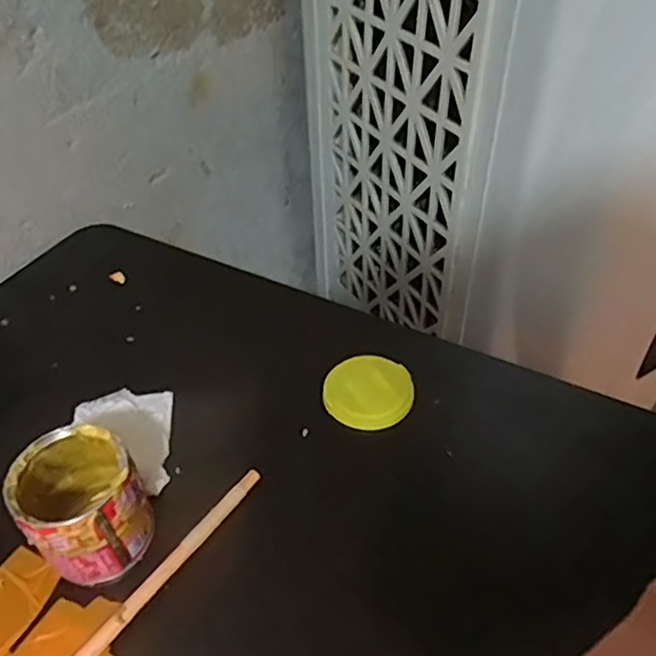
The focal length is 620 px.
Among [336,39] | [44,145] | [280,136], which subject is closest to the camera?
[44,145]

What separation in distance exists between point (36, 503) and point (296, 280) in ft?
2.47

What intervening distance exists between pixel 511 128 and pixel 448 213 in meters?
0.13

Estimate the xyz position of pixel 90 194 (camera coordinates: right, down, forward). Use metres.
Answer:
(-0.251, -0.141, 0.650)

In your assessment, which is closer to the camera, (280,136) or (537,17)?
(537,17)

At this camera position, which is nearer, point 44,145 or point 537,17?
point 537,17

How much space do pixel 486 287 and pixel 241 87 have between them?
41.9 cm

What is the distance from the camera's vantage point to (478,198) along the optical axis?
612 millimetres

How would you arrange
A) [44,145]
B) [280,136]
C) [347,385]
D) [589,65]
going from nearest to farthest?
[347,385] < [589,65] < [44,145] < [280,136]

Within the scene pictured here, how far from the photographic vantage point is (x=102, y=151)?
0.65 meters

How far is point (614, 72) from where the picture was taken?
1.669 feet

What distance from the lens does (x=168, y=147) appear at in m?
0.73

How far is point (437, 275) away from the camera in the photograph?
72.8cm

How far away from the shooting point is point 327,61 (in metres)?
0.74

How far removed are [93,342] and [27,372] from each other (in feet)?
0.18

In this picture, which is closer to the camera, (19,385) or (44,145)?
(19,385)

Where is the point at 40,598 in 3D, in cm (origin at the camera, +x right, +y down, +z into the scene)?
(-16.6, 15.6, 35.4)

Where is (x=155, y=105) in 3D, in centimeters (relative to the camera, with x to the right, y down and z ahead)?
(-19.4, -25.1, 69.6)

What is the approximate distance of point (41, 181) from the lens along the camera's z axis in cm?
59.4

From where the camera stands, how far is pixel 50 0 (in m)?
0.54

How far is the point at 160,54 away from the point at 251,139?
0.21 meters

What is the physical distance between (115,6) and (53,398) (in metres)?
0.39

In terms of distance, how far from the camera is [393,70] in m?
0.64
